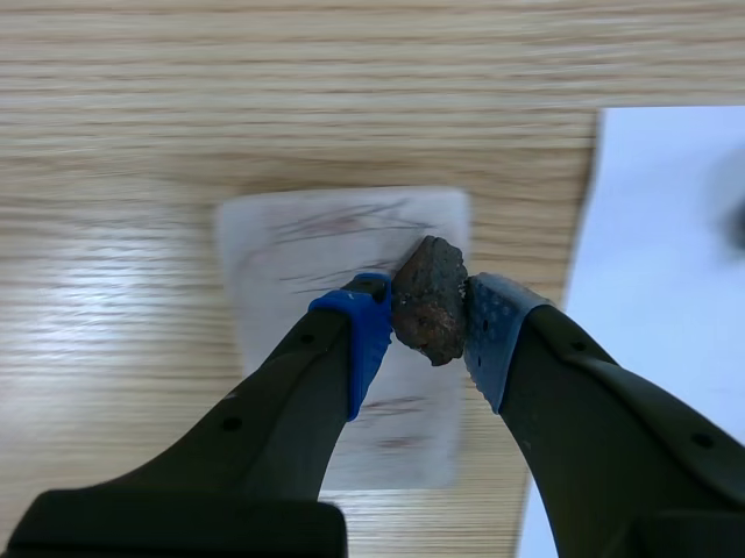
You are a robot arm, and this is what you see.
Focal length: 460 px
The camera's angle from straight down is 26 deg.
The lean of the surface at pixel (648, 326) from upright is 89 deg.
